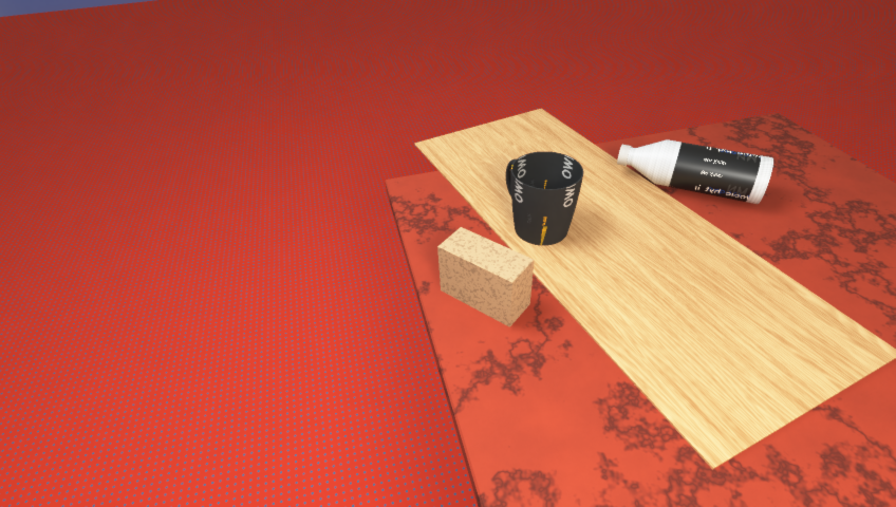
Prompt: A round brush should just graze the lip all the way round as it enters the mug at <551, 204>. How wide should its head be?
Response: 8.5 cm.

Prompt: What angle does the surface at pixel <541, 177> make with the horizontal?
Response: 85°.

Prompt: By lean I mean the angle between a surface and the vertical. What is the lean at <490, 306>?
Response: 0°.

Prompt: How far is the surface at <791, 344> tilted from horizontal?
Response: 0°.

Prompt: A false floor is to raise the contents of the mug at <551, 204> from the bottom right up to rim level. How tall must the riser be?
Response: 9.0 cm.

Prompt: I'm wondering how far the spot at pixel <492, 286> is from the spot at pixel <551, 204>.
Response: 13.7 cm.

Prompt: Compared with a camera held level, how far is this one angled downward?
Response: 41°.

